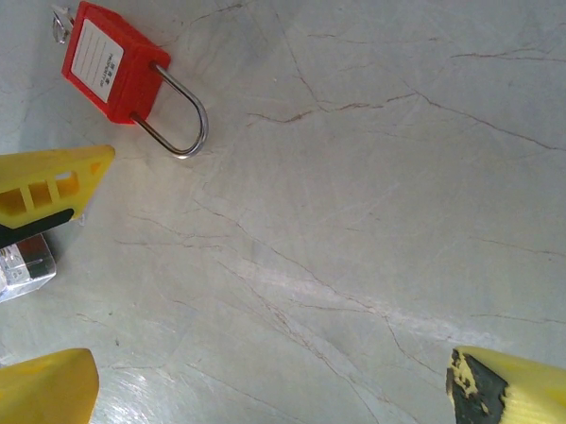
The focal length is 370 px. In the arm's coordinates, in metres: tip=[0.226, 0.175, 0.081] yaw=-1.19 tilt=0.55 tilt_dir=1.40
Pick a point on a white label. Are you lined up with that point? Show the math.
White label: at (97, 56)
Where the gripper would land: (350, 283)
Gap right in the image ≈ -0.114 m
Gap up in the image ≈ 0.102 m
Image right, in the arm's axes = (cos(yaw), sin(yaw)) = (cos(-1.19), sin(-1.19)) = (0.372, -0.928)
Image up, in the arm's axes = (-sin(yaw), cos(yaw)) = (0.928, 0.372)
Move = gap right · image right + gap up · image up = -0.114 · (0.372, -0.928) + 0.102 · (0.928, 0.372) = (0.052, 0.144) m
Target = tip + move = (0.226, 0.175) + (0.052, 0.144) = (0.278, 0.319) m
Length of the move = √(0.052² + 0.144²) = 0.153 m
Lined up (within 0.02 m)? 0.153 ≥ 0.02, so no
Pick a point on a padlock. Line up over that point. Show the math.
Padlock: at (114, 65)
Where the gripper would land: (350, 283)
Gap right in the image ≈ -0.104 m
Gap up in the image ≈ 0.095 m
Image right, in the arm's axes = (cos(yaw), sin(yaw)) = (cos(-1.19), sin(-1.19)) = (0.372, -0.928)
Image up, in the arm's axes = (-sin(yaw), cos(yaw)) = (0.928, 0.372)
Move = gap right · image right + gap up · image up = -0.104 · (0.372, -0.928) + 0.095 · (0.928, 0.372) = (0.049, 0.132) m
Target = tip + move = (0.226, 0.175) + (0.049, 0.132) = (0.275, 0.307) m
Length of the move = √(0.049² + 0.132²) = 0.141 m
Lined up before moving (within 0.02 m)? 0.141 ≥ 0.02, so no
